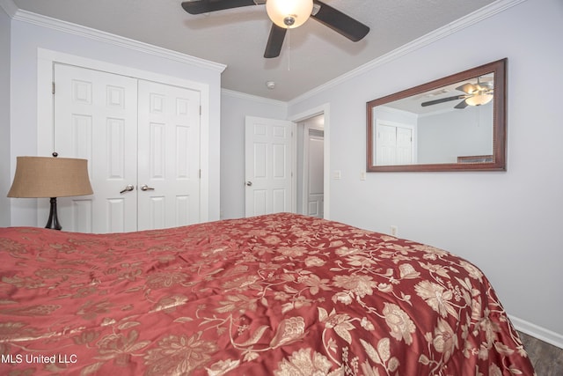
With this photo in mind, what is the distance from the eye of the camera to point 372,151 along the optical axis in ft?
9.34

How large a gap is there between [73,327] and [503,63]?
284 cm

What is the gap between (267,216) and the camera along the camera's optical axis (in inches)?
79.7

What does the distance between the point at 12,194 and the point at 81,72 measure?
133 centimetres

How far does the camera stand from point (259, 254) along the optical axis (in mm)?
1089

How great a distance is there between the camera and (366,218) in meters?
2.94

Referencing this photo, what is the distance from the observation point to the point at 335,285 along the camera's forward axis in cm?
78

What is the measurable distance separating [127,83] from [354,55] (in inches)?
97.7

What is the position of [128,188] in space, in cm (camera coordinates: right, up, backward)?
(-162, 0, -250)

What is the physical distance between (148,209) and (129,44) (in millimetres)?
1733

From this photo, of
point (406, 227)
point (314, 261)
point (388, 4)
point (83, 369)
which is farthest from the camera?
point (406, 227)

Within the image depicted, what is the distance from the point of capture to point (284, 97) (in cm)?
407

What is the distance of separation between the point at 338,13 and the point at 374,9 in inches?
22.4

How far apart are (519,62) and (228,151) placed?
3389 millimetres

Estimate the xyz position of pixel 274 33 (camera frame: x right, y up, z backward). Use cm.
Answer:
(-5, 116, -177)

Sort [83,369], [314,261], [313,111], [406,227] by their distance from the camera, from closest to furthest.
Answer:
[83,369] → [314,261] → [406,227] → [313,111]

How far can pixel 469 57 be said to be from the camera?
2.04 m

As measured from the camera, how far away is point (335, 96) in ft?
11.0

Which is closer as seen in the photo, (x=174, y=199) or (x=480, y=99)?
(x=480, y=99)

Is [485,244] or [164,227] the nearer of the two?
[485,244]

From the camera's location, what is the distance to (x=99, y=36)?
2.30 m

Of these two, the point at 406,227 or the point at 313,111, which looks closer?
the point at 406,227

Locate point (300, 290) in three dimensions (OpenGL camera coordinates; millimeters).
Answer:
(61, -330, -760)
